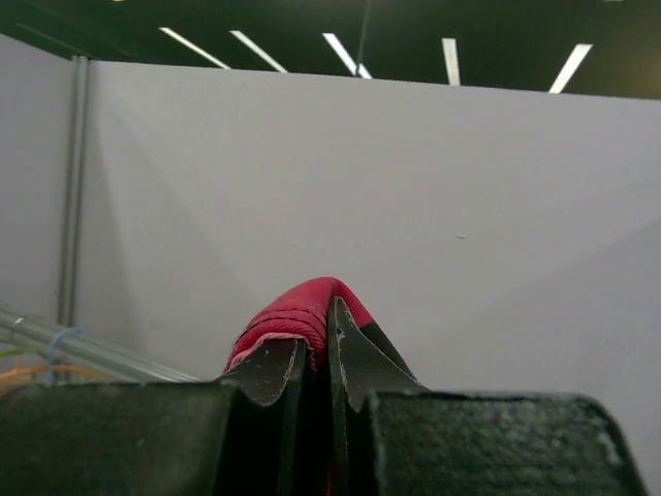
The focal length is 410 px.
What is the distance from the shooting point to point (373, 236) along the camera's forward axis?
2.311ft

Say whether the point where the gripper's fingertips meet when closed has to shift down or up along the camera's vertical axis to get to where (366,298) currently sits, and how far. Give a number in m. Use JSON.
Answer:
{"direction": "down", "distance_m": 0.062}

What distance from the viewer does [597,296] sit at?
1.963 ft

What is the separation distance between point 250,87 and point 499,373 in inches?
26.37

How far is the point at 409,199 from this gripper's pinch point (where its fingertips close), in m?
0.559

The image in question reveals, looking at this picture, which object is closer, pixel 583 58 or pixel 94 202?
pixel 94 202

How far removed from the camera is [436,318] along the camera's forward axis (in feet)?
2.220

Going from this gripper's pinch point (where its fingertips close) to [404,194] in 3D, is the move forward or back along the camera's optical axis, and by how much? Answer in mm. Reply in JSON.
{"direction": "forward", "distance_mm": 534}

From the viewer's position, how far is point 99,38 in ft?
8.525

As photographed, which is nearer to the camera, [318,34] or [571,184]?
[571,184]

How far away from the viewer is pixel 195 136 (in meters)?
0.808

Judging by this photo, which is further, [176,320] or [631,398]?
[176,320]

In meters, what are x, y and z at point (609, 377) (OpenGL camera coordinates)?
(0.417, -0.188, -0.596)

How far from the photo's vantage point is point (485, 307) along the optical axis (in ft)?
2.132

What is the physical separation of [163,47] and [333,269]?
7.955 ft

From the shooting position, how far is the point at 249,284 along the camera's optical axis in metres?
0.790

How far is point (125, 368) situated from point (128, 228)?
18.21 inches

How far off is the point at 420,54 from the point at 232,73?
153.5cm

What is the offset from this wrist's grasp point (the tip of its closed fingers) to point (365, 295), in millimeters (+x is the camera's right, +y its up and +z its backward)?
(65, -56, -566)

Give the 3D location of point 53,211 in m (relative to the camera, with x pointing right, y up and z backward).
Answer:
(-0.611, 0.089, -0.883)

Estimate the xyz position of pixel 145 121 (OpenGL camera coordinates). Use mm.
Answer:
(-390, 273, -845)

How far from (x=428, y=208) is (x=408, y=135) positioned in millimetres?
125

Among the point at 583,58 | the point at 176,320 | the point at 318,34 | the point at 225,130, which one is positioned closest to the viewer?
the point at 225,130

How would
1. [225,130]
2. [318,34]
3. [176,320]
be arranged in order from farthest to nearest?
[318,34]
[176,320]
[225,130]

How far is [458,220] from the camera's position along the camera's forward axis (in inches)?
25.88

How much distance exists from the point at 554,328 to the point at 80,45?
10.532ft

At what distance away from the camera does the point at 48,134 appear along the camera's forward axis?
0.837 metres
